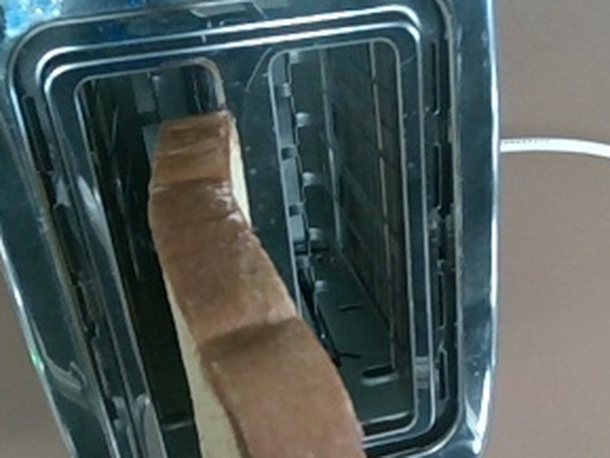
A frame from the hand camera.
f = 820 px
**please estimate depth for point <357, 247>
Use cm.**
34.4 cm.

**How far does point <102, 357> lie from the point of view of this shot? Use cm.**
25.9 cm.

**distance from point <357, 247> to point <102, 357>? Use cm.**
12.5 cm.

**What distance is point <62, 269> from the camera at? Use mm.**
245 mm.

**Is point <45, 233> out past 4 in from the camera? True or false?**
True.

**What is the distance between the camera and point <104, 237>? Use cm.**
24.4 cm.

